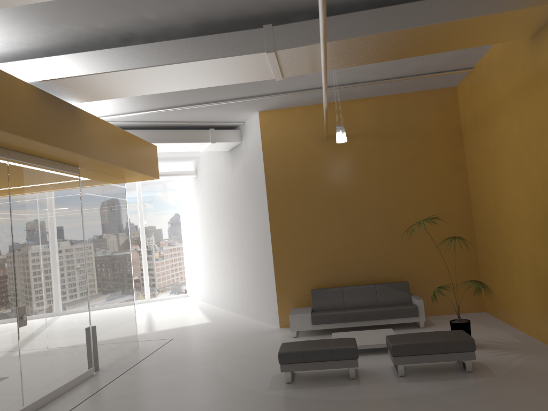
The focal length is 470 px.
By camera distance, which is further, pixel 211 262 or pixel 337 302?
pixel 211 262

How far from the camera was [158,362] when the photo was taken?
7.83 m

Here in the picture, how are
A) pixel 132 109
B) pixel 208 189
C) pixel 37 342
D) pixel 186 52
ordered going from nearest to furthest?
pixel 186 52 < pixel 37 342 < pixel 132 109 < pixel 208 189

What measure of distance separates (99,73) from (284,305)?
19.2 ft

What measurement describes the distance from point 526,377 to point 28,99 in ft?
21.7

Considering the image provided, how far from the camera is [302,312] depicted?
8803mm

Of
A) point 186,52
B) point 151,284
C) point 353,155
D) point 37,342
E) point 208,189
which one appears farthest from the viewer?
point 151,284

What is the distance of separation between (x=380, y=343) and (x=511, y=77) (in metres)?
4.30

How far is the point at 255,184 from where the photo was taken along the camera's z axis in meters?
10.4

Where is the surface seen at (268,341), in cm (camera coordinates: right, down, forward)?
(-9, 245, 853)

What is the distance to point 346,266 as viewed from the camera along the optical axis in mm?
9591

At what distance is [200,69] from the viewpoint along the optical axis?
5.88 meters

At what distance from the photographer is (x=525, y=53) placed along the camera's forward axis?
6.34 m

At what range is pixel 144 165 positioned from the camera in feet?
29.8

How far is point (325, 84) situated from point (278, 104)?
347cm

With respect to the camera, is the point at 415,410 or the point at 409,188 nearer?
the point at 415,410

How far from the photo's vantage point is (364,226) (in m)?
9.59

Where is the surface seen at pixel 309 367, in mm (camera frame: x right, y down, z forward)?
(448, 2046, 5980)

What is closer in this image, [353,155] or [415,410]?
[415,410]

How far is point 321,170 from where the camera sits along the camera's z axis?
9.74 m

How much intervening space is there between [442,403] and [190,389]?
3127 millimetres

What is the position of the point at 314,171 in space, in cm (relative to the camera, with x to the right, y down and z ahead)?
(84, -70, 976)

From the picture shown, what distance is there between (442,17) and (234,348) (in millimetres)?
6056
